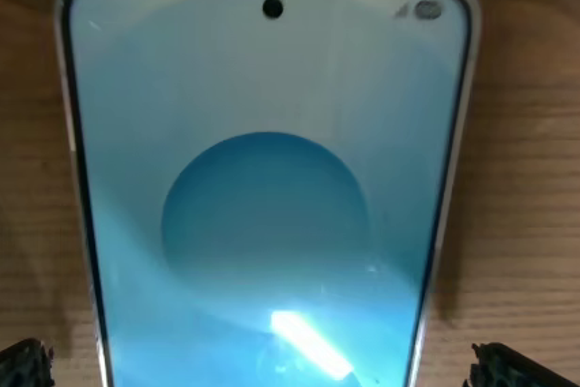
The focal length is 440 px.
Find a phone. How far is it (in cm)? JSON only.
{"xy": [270, 82], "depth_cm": 7.6}
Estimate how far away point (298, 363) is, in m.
0.097
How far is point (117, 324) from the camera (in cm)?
9.2
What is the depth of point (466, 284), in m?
0.104
